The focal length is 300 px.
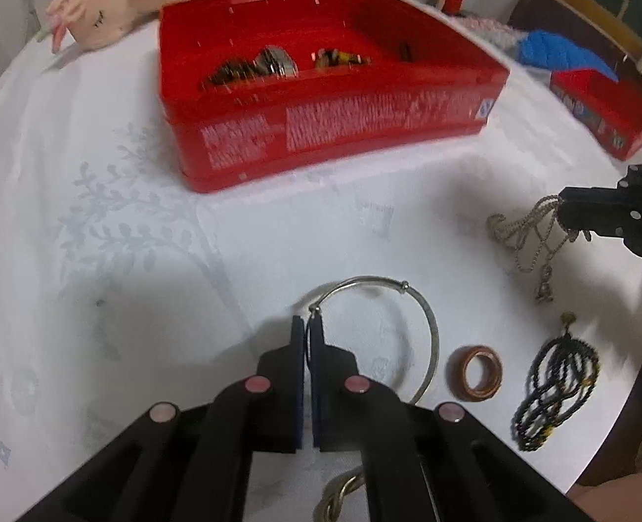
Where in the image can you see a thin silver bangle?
(428,319)

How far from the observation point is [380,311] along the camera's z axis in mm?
148

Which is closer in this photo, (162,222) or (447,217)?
(162,222)

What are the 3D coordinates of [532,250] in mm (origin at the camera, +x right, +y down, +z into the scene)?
(148, -6, 176)

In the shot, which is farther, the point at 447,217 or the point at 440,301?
the point at 447,217

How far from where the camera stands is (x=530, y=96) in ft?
0.984

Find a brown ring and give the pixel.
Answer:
(475, 373)

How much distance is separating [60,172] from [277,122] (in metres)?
0.187

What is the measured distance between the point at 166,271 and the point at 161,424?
0.332ft

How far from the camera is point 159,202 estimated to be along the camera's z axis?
16.4 centimetres

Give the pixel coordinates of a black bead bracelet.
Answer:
(557,383)

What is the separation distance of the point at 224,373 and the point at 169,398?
3.0 cm

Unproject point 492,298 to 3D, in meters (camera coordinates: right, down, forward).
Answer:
(0.100, 0.022, 0.157)

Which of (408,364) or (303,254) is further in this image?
(303,254)

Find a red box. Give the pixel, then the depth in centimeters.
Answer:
(329, 136), 16.9 centimeters

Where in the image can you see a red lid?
(601, 111)

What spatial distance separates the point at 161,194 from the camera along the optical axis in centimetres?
16.7

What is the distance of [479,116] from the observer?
0.203 metres

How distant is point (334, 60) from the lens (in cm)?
23.6

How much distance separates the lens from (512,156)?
0.220 meters

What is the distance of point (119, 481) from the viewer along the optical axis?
0.043 meters

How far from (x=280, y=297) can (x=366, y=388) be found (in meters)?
0.077
